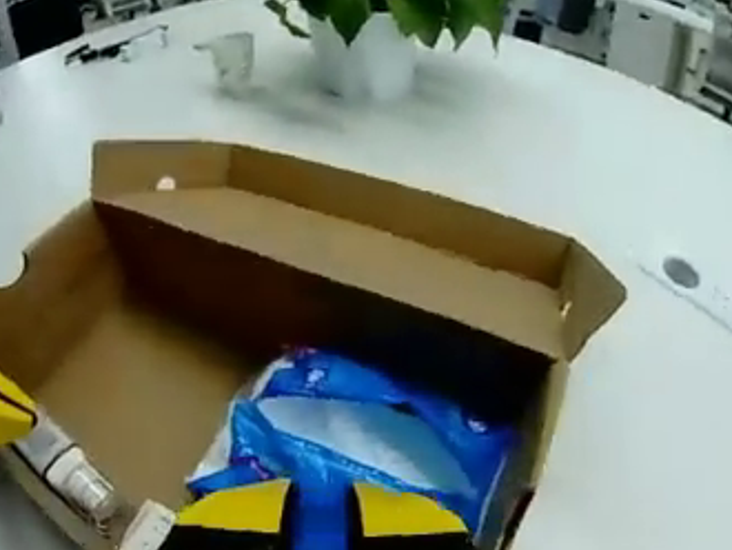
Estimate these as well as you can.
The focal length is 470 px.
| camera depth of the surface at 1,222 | 40.1 centimeters. |
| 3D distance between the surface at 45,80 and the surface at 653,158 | 116.6 centimeters. |
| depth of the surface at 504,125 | 55.8 centimeters. |
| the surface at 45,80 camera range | 81.0 centimeters. |
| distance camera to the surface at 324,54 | 57.2 centimeters. |
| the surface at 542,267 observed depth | 32.1 centimeters. |
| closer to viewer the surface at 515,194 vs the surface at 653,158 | The surface at 515,194. |
